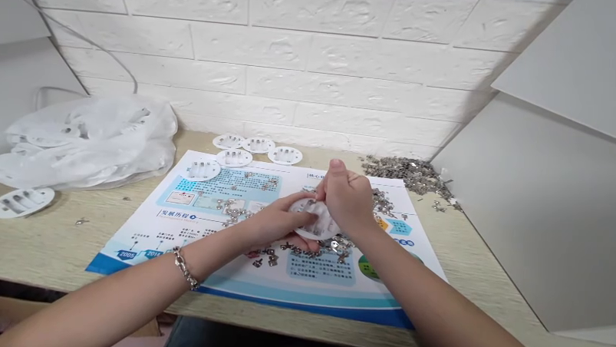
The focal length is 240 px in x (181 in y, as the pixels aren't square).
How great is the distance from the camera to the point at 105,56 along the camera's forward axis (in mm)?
379

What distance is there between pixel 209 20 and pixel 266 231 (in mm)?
410

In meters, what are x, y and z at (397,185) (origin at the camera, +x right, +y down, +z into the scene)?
(0.159, 0.025, 0.486)

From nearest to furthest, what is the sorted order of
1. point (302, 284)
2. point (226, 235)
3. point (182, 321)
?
point (226, 235)
point (302, 284)
point (182, 321)

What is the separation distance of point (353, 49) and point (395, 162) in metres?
0.316

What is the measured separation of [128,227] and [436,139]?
1.942 ft

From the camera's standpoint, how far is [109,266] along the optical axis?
27.7 centimetres

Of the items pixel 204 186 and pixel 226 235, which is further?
pixel 204 186

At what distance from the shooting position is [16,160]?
0.295m

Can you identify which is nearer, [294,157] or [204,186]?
[204,186]

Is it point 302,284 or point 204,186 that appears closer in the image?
point 302,284

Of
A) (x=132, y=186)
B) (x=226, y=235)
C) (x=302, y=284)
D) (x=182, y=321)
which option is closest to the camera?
(x=226, y=235)

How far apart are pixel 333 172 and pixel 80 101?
0.500 metres

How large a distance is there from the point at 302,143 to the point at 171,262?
1.294ft

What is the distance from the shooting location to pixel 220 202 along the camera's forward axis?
15.02 inches

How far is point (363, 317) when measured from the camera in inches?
11.86

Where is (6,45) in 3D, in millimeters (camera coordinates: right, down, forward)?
(-473, -263, 284)

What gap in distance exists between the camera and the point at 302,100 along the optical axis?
0.458 metres

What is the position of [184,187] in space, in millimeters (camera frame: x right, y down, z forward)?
(-208, 33, 387)

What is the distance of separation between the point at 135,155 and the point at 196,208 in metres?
0.144

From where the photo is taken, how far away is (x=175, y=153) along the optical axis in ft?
1.475

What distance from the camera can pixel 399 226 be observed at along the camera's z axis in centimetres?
41.8

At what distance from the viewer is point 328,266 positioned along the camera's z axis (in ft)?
1.109
